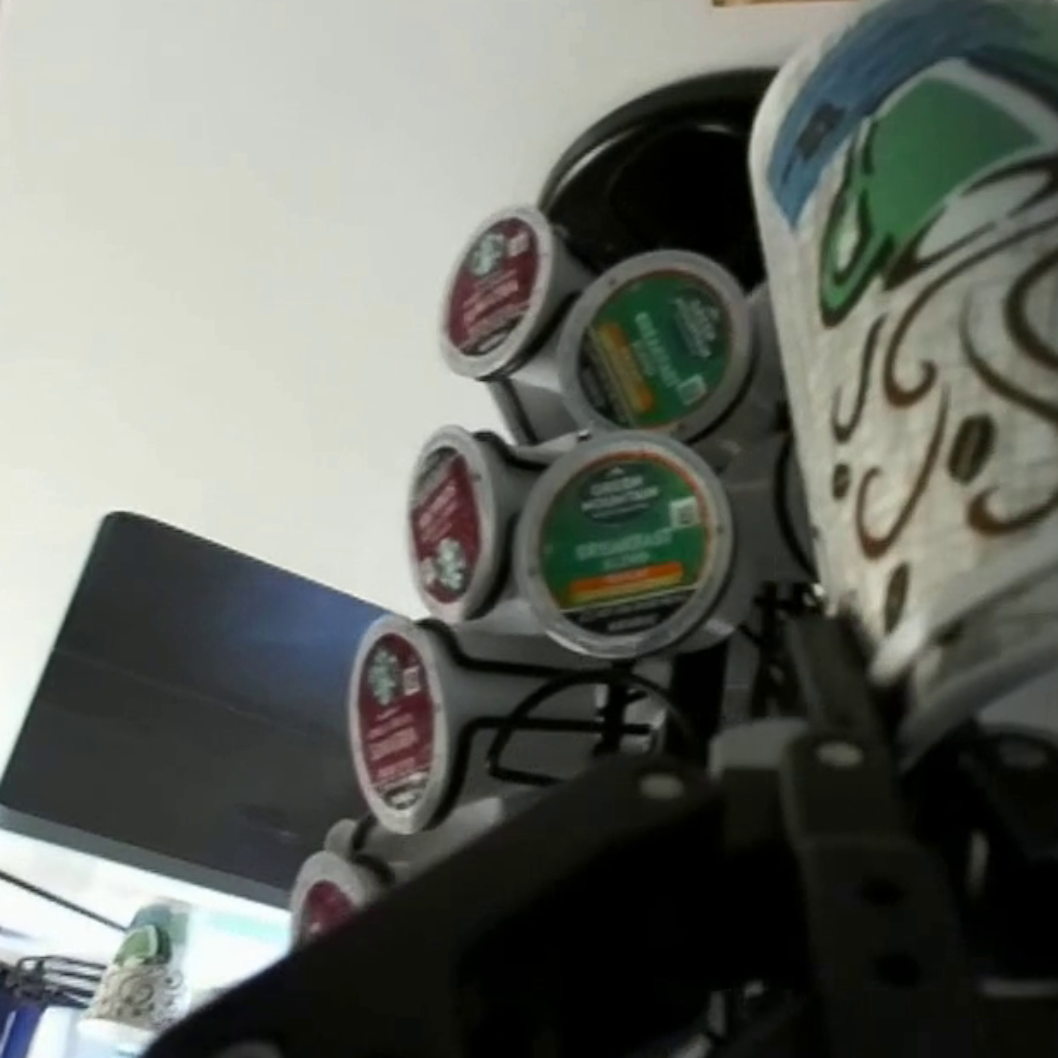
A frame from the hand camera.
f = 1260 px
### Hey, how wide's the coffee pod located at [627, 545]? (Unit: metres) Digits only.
0.050

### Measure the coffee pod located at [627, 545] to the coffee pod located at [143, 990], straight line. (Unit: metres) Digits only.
1.013

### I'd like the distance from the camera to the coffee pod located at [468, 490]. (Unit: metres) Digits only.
0.311

